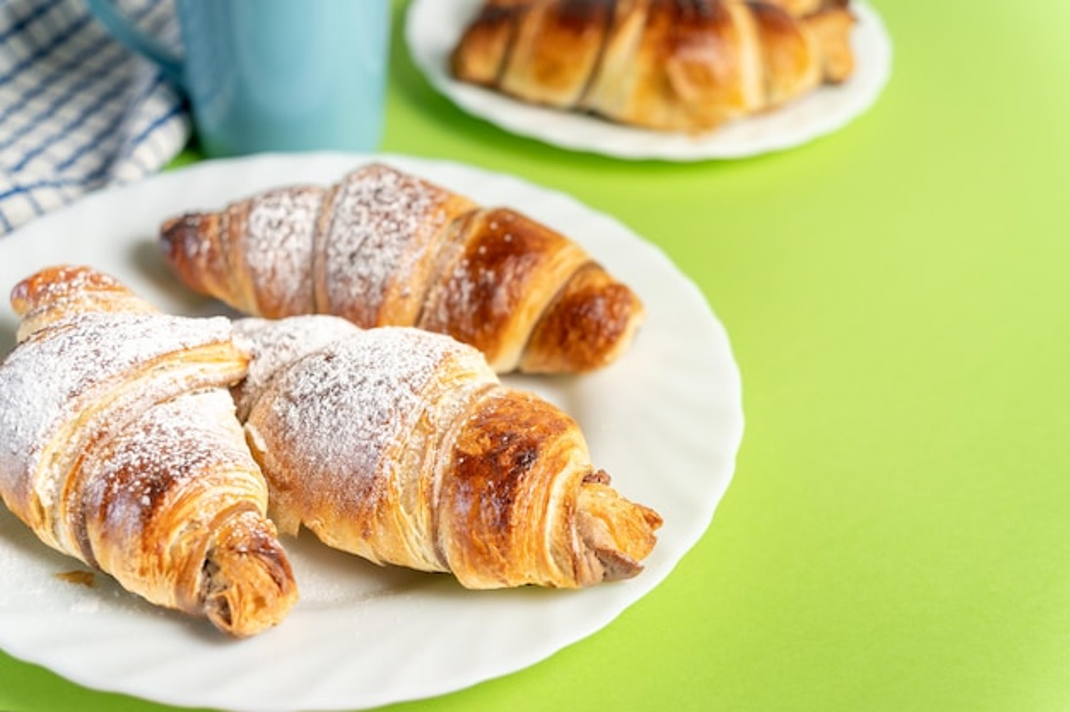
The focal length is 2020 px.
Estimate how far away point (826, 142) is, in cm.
70.7
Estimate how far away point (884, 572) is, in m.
0.521
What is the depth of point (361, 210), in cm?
56.3
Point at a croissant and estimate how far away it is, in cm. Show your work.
Location: (411, 270)
Endpoints: (164, 226), (643, 315)
Size in pixels = √((643 - 164)² + (315 - 226)²) = 487 px
Actual size ≈ 13.5 cm
Depth = focal length · actual size / size in pixels = 2020 · 13.5 / 487 = 56.0 cm
